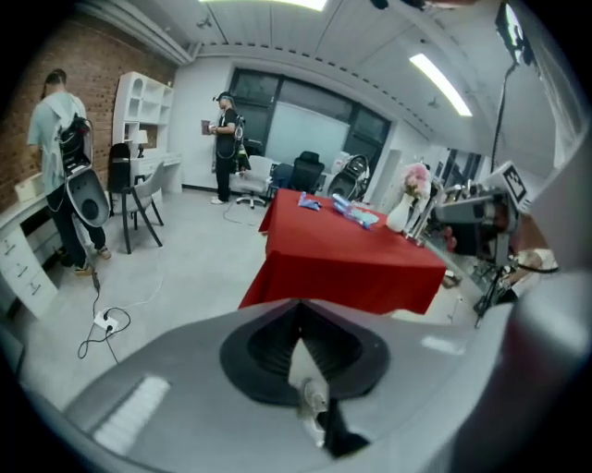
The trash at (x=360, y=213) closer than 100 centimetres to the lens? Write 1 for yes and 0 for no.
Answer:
1
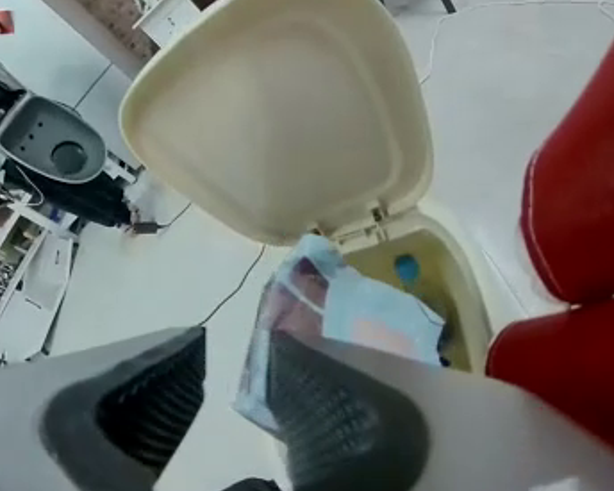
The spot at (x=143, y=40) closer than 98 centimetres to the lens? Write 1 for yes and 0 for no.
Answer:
0
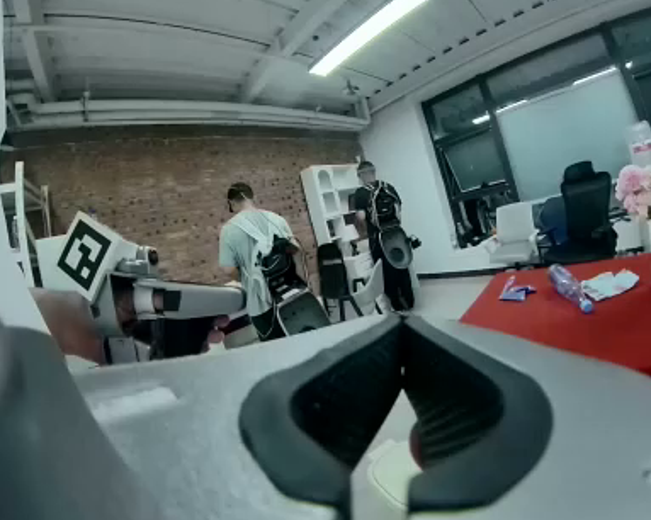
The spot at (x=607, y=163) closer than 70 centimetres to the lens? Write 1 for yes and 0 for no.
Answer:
0
